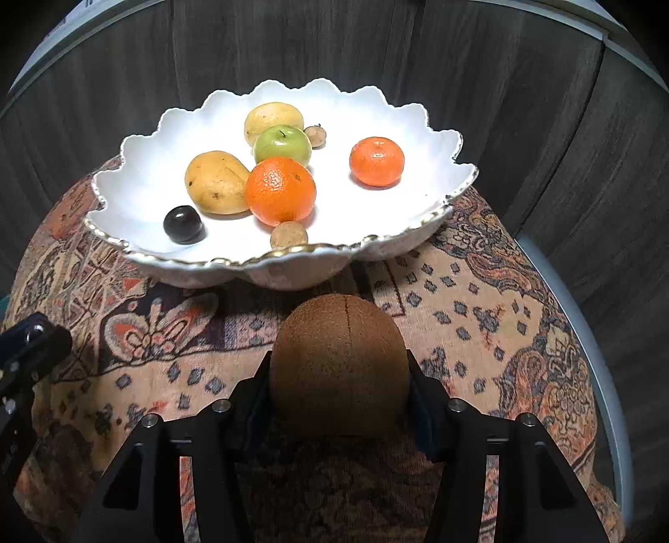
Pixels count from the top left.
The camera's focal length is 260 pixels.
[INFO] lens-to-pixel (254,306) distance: 0.143 meters
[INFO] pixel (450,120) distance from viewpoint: 0.339 meters
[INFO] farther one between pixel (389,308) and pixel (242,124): pixel (242,124)
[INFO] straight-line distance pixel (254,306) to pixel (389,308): 0.078 meters
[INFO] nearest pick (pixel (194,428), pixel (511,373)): pixel (194,428)
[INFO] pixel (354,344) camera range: 0.082 meters
